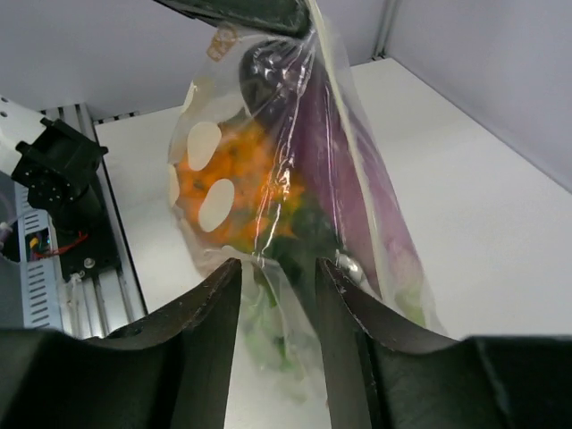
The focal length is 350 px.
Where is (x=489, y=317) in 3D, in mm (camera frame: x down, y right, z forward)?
(130, 263, 448)

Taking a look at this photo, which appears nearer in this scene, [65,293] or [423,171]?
[65,293]

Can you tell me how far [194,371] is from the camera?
7.3cm

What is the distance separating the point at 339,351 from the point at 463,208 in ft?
1.827

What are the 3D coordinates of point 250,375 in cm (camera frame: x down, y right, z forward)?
(17.6, -3.9, 38.8)

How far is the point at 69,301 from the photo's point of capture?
1.393ft

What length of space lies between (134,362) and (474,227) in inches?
23.24

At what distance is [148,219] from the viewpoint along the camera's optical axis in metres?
0.517

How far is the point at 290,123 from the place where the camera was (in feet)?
0.578

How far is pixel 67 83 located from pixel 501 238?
79.7 centimetres

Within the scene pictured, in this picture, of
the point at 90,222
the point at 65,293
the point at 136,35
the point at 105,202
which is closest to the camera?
the point at 65,293

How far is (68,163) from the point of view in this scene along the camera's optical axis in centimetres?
39.9

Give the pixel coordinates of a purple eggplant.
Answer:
[344,170]

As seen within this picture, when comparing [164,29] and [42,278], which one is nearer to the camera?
[42,278]

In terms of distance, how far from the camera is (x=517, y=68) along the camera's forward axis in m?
0.640

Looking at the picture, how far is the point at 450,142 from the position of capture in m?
0.678

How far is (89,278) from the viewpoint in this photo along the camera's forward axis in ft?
1.468

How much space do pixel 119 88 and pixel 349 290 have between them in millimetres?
741
